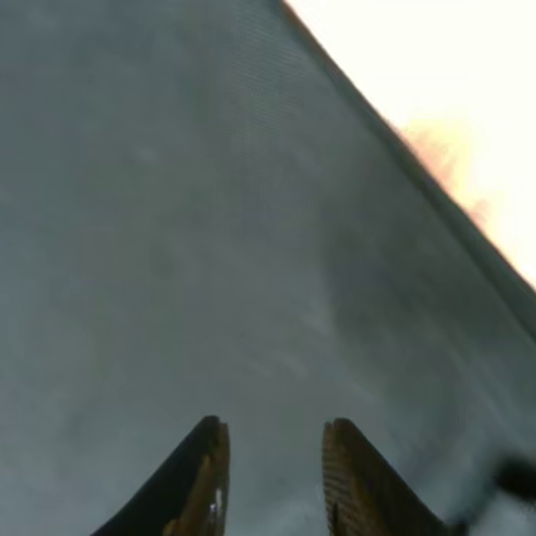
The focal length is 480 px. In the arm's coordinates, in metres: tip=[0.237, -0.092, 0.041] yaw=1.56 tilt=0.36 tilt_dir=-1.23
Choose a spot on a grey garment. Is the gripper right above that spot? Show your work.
Grey garment: pixel (131, 246)
Spot straight below the gripper: (336, 298)
Error right in the picture ≈ -0.068 m
Error up in the picture ≈ 0.003 m
Picture right, in the arm's axes = (cos(yaw), sin(yaw)) = (cos(1.56), sin(1.56)) = (0.011, 1.000)
Picture up, in the arm's axes = (-sin(yaw), cos(yaw)) = (-1.000, 0.011)
Move = error right * picture right + error up * picture up = -0.068 * (0.011, 1.000) + 0.003 * (-1.000, 0.011) = (-0.004, -0.068) m
Goal = tip + move = (0.237, -0.092) + (-0.004, -0.068) = (0.233, -0.160) m
Distance to move = sqrt((-0.004)^2 + (-0.068)^2) = 0.068 m
Lined up (within 0.02 m)? 0.068 >= 0.02, so no
